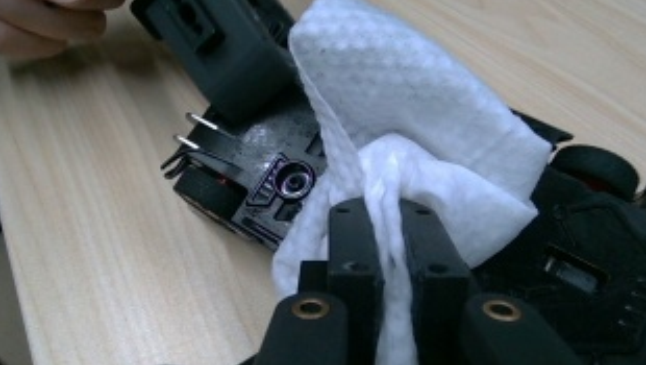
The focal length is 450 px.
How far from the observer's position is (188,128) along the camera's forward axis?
188mm

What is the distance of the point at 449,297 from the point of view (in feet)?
0.229

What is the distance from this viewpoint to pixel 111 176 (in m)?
0.173

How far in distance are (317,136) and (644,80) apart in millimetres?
155

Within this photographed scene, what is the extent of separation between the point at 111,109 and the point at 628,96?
0.718 ft

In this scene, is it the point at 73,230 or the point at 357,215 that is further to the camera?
the point at 73,230

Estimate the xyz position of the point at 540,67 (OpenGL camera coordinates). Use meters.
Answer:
(0.098, 0.051, -0.203)

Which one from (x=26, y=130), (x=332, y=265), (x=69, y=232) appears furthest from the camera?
(x=26, y=130)

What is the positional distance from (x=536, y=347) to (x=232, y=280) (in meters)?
0.102

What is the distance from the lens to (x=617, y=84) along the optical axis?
19.3 cm

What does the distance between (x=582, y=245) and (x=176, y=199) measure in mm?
129

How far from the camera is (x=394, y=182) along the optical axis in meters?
0.097

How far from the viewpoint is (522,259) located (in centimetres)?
9.7

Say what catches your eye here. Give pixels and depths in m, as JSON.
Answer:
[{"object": "white wet wipe", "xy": [413, 140], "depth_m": 0.110}]

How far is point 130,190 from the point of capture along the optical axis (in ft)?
0.550

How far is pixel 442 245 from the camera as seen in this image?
3.08 inches

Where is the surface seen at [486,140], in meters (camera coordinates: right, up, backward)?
(0.037, 0.009, -0.102)

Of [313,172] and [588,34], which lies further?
[588,34]
